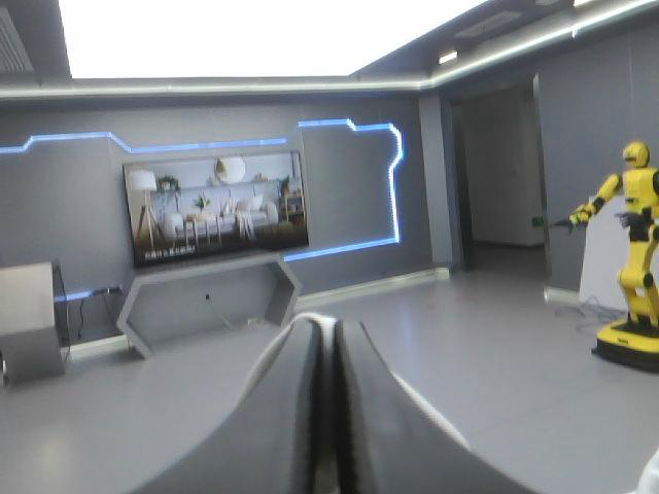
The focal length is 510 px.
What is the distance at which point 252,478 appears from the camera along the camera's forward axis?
61 mm

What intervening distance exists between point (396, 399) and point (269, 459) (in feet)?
0.087

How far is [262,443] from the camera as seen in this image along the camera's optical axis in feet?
0.232

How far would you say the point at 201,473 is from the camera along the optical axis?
63 millimetres

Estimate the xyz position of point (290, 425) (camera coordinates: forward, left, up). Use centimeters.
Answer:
(7.6, 0.5, -3.0)

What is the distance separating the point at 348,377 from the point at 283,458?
0.083 ft

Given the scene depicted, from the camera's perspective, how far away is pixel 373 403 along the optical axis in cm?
8.1

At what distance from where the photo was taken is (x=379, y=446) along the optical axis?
0.070 meters

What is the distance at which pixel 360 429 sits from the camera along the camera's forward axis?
0.074m

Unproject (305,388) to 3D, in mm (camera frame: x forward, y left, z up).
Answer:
(87, 3, -29)

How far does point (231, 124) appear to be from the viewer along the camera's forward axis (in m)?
5.010

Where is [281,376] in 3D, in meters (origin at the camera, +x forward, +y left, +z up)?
(0.090, 0.008, -0.027)

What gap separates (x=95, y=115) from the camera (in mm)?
4595

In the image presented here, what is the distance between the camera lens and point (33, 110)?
445.1 centimetres
